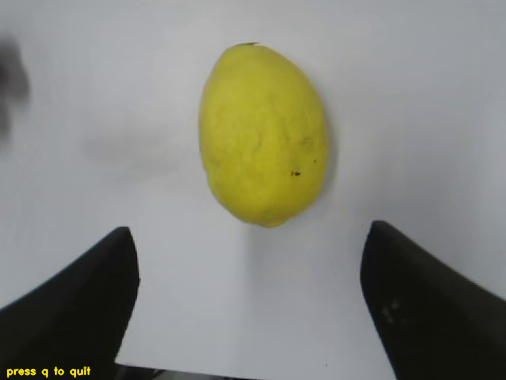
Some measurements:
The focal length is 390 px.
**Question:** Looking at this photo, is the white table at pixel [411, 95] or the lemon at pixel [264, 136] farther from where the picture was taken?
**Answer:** the white table

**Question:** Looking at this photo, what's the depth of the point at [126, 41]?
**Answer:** 21.7 centimeters

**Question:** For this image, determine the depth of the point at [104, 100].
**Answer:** 22.3 centimeters

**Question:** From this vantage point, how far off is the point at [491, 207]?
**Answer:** 21.4 centimeters

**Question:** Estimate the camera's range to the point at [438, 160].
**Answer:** 21.3 centimeters

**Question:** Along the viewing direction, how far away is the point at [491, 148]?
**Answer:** 21.0 centimeters

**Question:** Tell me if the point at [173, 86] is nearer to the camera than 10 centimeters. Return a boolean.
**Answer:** false

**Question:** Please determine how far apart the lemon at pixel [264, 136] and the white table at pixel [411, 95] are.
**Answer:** 9.9 centimeters

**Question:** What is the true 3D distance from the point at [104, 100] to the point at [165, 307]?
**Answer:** 12.9 centimeters

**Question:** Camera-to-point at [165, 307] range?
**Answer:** 23.8 centimeters

